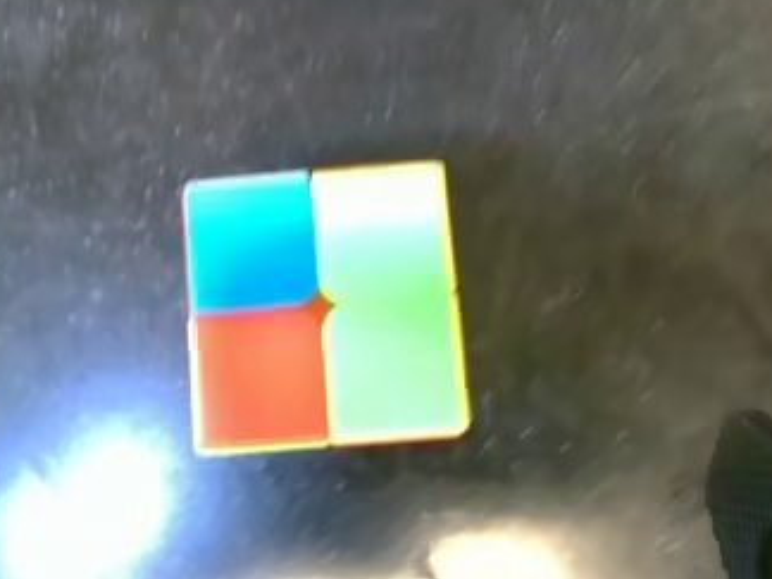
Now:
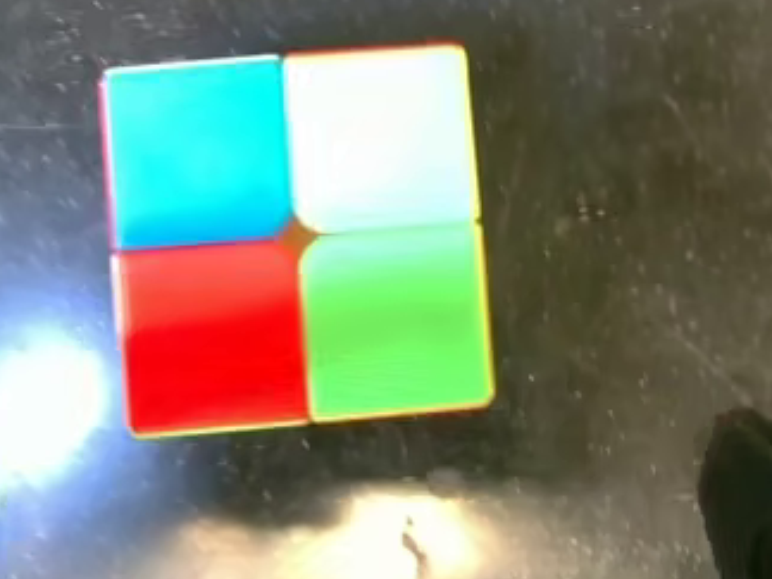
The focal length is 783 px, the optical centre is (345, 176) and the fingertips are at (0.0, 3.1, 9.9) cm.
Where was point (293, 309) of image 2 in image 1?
[318, 358]
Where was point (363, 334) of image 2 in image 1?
[369, 376]
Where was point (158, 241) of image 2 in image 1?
[223, 308]
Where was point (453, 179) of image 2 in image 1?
[433, 264]
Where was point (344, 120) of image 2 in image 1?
[354, 219]
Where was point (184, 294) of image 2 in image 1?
[241, 347]
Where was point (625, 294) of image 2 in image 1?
[603, 361]
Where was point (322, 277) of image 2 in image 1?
[339, 335]
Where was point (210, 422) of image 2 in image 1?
[257, 442]
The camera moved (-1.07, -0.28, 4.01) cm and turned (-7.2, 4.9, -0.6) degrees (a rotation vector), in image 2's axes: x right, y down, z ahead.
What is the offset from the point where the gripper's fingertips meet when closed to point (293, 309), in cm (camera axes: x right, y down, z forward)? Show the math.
Same point in image 1: (318, 358)
Lens distortion: small
Without the rotation = (318, 358) rotated by (7.2, -4.9, 0.6) degrees = (250, 257)
Shift in y = 257 - 309 = -52 px
Pixels from centre = 257 - 176 = 81 px
Depth = (focal length * move down - pixels from centre * move ahead) / shift = (783 * (-0.28) - 81 * 4.01) / (-52) = (-219.24 - 324.81) / (-52) = -544.05 / (-52) = 10.5 cm
Right of the camera = (x - centre x) * depth / focal length = (293 - 345) * 10.5 / 783 = -0.7 cm
Down from the camera = (y - centre y) * depth / focal length = (309 - 176) * 10.5 / 783 = 1.8 cm
Offset = (right, down, depth) - fingertips = (-0.7, 1.8, 10.5) - (0.0, 3.1, 9.9) = (-0.7, -1.3, 0.6) cm
Between the fingers? maybe
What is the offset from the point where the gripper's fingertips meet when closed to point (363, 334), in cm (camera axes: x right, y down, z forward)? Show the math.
Same point in image 1: (369, 376)
Lens distortion: small
Without the rotation = (369, 376) rotated by (7.2, -4.9, 0.6) degrees = (301, 274)
Shift in x = 301 - 363 = -62 px
Pixels from centre = 301 - 345 = -44 px
Depth = (focal length * move right - pixels from centre * move ahead) / shift = (783 * (-1.07) - (-44) * 4.01) / (-62) = (-837.81 - (-176.44)) / (-62) = -661.37 / (-62) = 10.7 cm
Right of the camera = (x - centre x) * depth / focal length = (363 - 345) * 10.7 / 783 = 0.2 cm
Down from the camera = (y - centre y) * depth / focal length = (334 - 176) * 10.7 / 783 = 2.2 cm
Offset = (right, down, depth) - fingertips = (0.2, 2.2, 10.7) - (0.0, 3.1, 9.9) = (0.2, -0.9, 0.8) cm
Between the fingers? maybe
